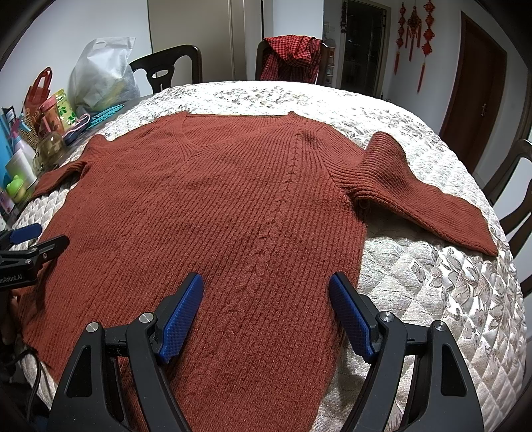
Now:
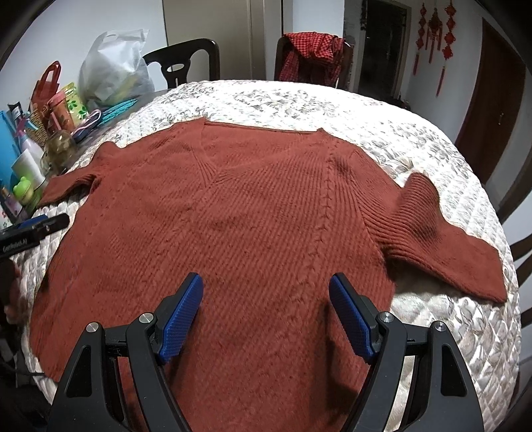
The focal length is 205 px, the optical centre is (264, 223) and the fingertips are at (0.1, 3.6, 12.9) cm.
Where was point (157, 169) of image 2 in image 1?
[142, 152]
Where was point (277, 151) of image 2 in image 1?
[250, 131]
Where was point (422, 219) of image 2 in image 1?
[387, 167]
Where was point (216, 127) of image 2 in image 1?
[196, 118]
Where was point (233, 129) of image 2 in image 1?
[212, 118]
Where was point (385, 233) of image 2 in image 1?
[350, 180]
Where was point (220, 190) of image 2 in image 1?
[197, 161]
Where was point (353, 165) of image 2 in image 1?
[320, 136]
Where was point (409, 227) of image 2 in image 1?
[374, 173]
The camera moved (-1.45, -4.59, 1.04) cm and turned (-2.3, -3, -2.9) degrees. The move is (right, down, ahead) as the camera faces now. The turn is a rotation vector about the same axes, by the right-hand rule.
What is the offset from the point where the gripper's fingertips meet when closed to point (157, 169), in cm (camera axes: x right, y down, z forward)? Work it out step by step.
In image 1: (142, 152)
Lens distortion: too large to triangulate
Estimated depth ≈ 22.0 cm
Right of the camera ≈ -13.1 cm
Down from the camera ≈ -6.5 cm
Offset = (right, down, depth) − fingertips = (-13.1, -6.5, 22.0) − (0.1, 3.6, 12.9) = (-13.2, -10.1, 9.1) cm
Is that point where the fingertips would close? no
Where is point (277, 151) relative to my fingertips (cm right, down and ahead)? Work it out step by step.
In image 1: (250, 131)
Lens distortion: too large to triangulate
Estimated depth ≈ 23.7 cm
Right of the camera ≈ 1.5 cm
Down from the camera ≈ -8.7 cm
Offset = (right, down, depth) − fingertips = (1.5, -8.7, 23.7) − (0.1, 3.6, 12.9) = (1.4, -12.3, 10.8) cm
Is that point where the fingertips would close? no
